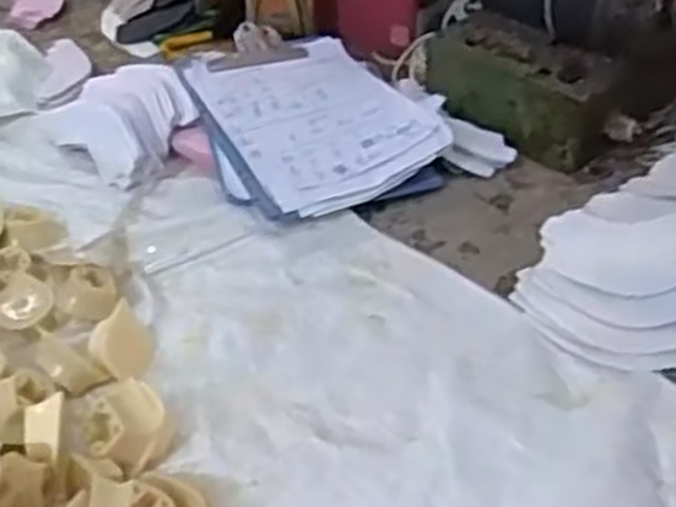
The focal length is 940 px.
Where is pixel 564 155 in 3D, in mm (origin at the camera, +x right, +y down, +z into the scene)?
(172, -75, 742)

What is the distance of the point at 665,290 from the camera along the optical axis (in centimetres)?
58.5

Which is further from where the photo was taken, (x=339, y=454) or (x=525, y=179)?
(x=525, y=179)

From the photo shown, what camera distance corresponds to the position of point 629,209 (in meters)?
0.647

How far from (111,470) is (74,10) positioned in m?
0.655

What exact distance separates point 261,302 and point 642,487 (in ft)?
0.859

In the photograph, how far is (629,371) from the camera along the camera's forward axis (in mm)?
582

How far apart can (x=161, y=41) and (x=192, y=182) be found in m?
0.238

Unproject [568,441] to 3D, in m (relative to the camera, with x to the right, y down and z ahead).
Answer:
(0.128, 0.105, 0.541)

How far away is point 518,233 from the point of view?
0.698m

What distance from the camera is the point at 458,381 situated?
58.5 centimetres

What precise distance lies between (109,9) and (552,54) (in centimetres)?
48.1

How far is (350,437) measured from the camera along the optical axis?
0.552m

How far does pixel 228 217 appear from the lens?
2.304 feet

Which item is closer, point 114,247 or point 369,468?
point 369,468

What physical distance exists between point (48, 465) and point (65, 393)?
0.224 ft

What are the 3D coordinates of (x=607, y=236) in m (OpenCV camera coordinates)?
(0.172, -0.011, 0.625)

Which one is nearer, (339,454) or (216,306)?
(339,454)

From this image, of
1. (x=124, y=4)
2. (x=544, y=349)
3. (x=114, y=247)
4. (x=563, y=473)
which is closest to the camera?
(x=563, y=473)

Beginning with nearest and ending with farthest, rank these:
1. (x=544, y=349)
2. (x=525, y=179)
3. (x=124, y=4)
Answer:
(x=544, y=349), (x=525, y=179), (x=124, y=4)

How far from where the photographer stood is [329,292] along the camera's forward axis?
0.646 metres

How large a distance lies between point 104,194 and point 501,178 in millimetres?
309

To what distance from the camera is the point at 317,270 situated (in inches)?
26.08
